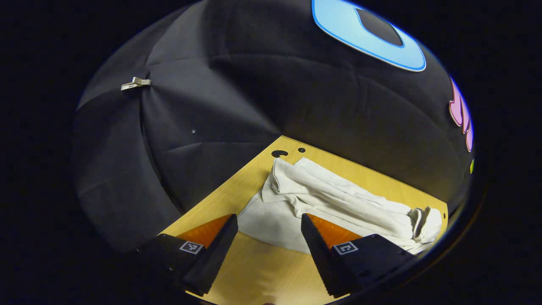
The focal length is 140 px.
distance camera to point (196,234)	0.08m
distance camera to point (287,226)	0.19m
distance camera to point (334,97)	0.25m
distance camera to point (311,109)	0.30m
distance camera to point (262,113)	0.38m
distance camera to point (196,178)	0.48m
